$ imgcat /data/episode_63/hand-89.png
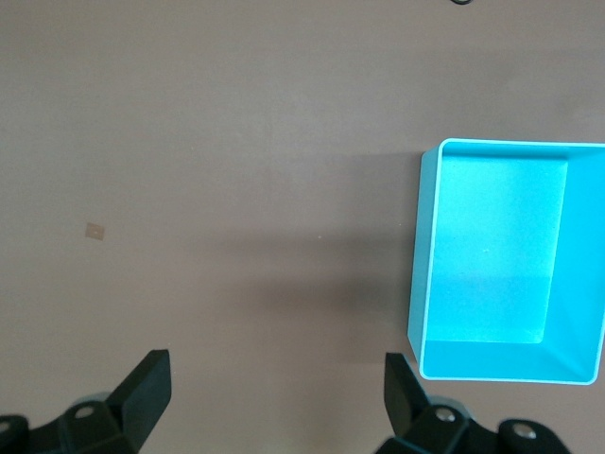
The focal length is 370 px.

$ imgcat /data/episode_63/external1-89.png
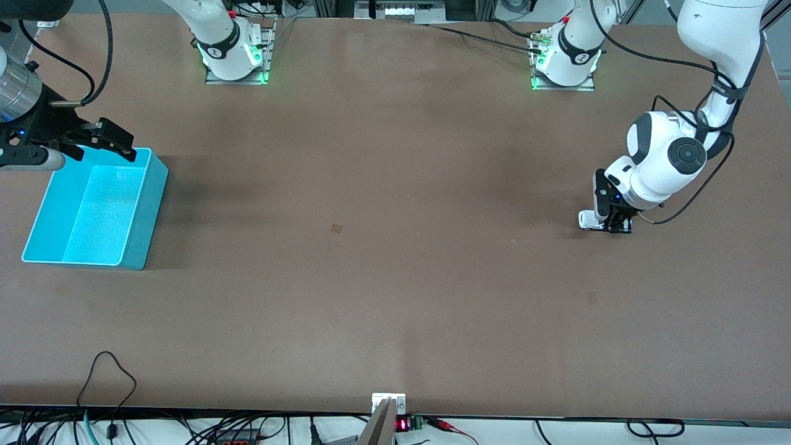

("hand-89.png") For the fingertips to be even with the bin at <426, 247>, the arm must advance 32.5cm.
